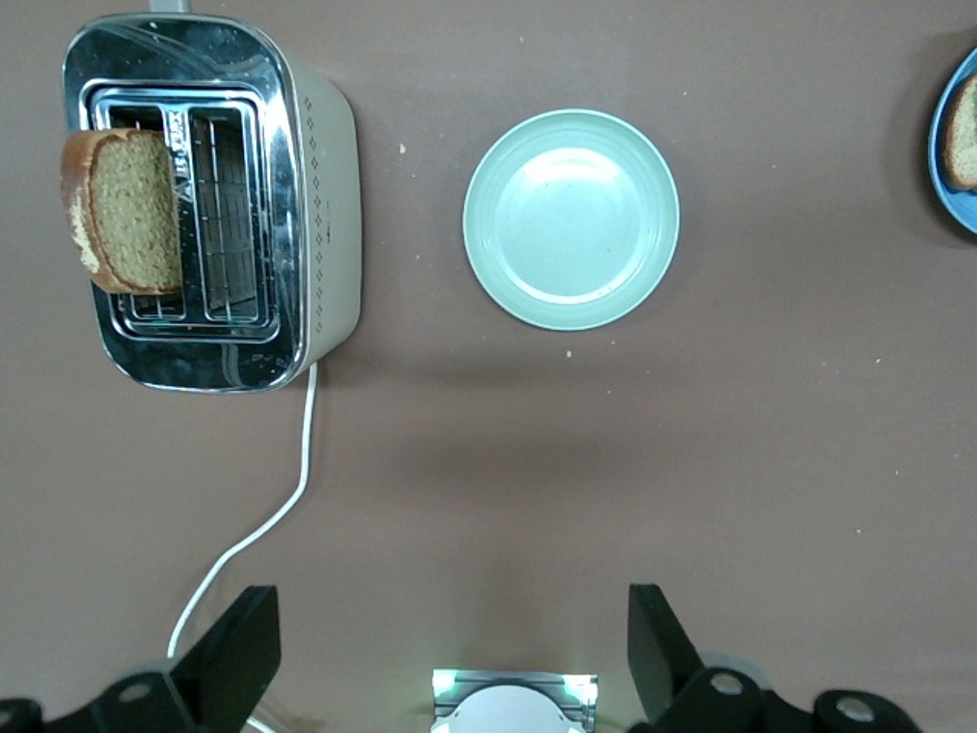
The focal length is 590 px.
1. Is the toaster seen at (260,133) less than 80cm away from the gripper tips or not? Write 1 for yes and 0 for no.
1
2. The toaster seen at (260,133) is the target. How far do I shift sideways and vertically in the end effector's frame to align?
14.2cm to the left, then 19.8cm up
